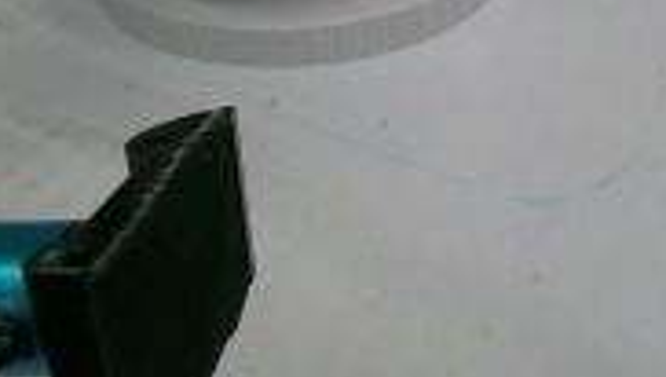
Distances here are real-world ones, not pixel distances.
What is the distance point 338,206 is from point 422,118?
4.6 cm

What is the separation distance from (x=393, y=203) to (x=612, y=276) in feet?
0.21

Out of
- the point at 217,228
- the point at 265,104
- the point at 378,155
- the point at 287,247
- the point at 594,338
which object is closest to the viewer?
the point at 217,228

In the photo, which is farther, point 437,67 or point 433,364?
point 437,67

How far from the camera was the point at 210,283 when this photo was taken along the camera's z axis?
103 mm

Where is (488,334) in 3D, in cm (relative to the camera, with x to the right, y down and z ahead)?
(3.8, 3.6, 19.2)

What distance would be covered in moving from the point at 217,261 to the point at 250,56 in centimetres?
18.1

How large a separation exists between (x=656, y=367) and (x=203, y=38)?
183 millimetres

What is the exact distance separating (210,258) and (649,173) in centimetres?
16.4

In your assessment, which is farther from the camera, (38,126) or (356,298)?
(38,126)

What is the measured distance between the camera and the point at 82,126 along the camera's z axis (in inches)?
10.40

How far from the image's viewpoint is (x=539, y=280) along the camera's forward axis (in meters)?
0.20

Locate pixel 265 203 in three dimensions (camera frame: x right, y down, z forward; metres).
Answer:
(-0.018, 0.004, 0.232)

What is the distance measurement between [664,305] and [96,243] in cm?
15.5

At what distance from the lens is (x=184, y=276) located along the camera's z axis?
0.10 m

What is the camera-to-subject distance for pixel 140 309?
8.6cm

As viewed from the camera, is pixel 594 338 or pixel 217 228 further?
pixel 594 338

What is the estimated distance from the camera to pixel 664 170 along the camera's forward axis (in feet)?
0.74

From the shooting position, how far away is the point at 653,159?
0.23 meters

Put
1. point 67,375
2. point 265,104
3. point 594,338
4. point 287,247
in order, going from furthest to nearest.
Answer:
point 265,104 → point 287,247 → point 594,338 → point 67,375

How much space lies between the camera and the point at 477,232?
0.709 feet

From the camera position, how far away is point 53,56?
293 millimetres

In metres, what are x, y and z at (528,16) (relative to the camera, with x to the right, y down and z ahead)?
(0.073, -0.064, 0.289)
